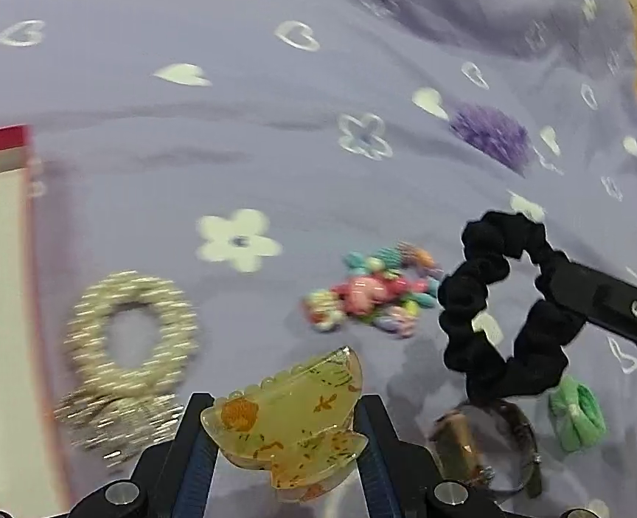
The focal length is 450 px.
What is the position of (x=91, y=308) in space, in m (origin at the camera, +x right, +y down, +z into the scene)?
(-0.099, 0.021, 0.181)

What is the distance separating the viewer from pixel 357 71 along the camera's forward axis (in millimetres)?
400

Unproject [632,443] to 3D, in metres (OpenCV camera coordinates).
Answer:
(0.210, 0.115, 0.230)

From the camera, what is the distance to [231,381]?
18.9cm

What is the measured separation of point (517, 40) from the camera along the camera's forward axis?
52.6 cm

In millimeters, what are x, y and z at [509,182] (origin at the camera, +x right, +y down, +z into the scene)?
(163, -67, 361)

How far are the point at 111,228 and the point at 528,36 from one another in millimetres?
582

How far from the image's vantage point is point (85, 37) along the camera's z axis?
0.953 feet

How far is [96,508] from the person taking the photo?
2.62 inches

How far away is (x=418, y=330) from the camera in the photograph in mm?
243

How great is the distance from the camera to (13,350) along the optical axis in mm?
161

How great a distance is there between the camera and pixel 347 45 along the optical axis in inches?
16.33

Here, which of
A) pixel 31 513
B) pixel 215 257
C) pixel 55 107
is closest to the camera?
pixel 31 513

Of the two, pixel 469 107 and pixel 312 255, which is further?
pixel 469 107

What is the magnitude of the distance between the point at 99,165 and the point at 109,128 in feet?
0.107

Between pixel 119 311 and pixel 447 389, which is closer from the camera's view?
pixel 119 311

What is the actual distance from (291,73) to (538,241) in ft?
0.830

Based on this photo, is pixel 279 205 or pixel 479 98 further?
pixel 479 98

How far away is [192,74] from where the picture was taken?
0.308 m

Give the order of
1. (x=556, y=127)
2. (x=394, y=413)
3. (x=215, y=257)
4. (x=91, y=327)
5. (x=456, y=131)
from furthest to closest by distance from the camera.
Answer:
(x=556, y=127)
(x=456, y=131)
(x=215, y=257)
(x=394, y=413)
(x=91, y=327)

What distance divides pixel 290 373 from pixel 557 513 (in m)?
0.181

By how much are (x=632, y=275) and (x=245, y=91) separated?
0.377m

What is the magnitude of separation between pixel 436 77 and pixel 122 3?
1.056ft
